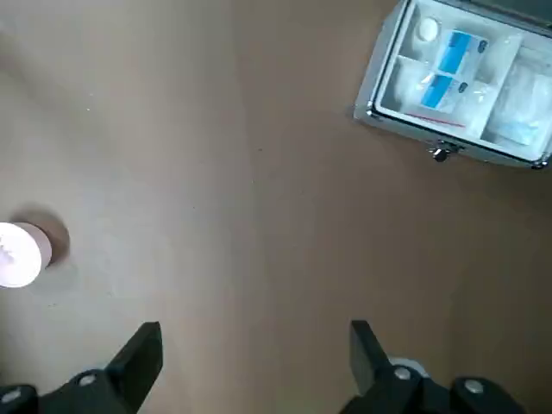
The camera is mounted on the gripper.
(1) Depth reading at the bowl at (18, 254) in millimetres?
Solution: 613
(2) Give the 3D distance separating the point at (173, 177) and the bowl at (18, 254). [millimetres]
Solution: 329
(3) Give me the range from the camera to the point at (35, 183). [millimetres]
Solution: 601
(4) Say the depth of the point at (6, 201). [millimetres]
Solution: 611
(5) From where this photo was taken, how far away is the point at (237, 175) in millimetres?
Solution: 581
(6) the camera and the point at (491, 308) more than 1500mm apart?
Solution: no
